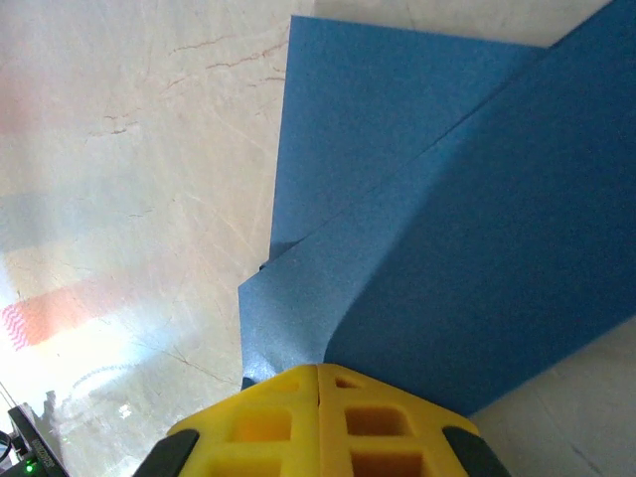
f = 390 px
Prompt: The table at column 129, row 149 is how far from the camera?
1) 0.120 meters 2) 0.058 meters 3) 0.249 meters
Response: 1

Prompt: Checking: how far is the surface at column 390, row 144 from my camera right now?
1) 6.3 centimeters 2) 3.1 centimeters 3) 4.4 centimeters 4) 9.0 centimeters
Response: 1

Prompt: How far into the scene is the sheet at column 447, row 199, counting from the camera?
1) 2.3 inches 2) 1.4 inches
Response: 1

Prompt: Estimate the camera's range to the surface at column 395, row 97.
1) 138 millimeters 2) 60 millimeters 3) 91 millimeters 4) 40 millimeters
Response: 2

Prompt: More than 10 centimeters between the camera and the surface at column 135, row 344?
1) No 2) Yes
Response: 2

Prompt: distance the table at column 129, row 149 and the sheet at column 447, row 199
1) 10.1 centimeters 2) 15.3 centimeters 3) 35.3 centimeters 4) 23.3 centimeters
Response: 1

